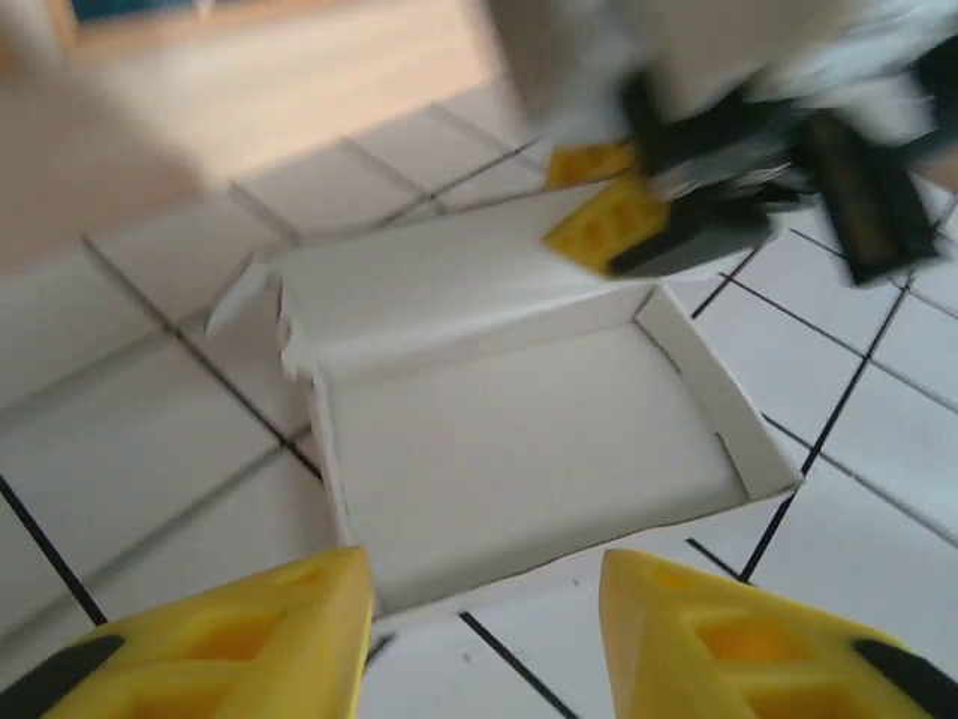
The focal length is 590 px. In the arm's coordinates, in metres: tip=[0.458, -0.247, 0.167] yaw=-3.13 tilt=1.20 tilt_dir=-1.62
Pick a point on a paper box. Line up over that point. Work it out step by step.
Paper box: at (524, 411)
Spot straight below the gripper: below the image
Offset right in the image: about 0.047 m
Offset up in the image: about 0.156 m
Image right, in the arm's axes = (cos(yaw), sin(yaw)) = (cos(-3.13), sin(-3.13)) = (-1.000, -0.012)
Image up, in the arm's axes = (-sin(yaw), cos(yaw)) = (0.012, -1.000)
Move = offset right * image right + offset up * image up = 0.047 * (-1.000, -0.012) + 0.156 * (0.012, -1.000) = (-0.045, -0.157) m
New position = tip + move = (0.458, -0.247) + (-0.045, -0.157) = (0.413, -0.404) m
Length of the move = sqrt((-0.045)^2 + (-0.157)^2) = 0.163 m
Lined up before moving (within 0.02 m)? 0.163 >= 0.02, so no
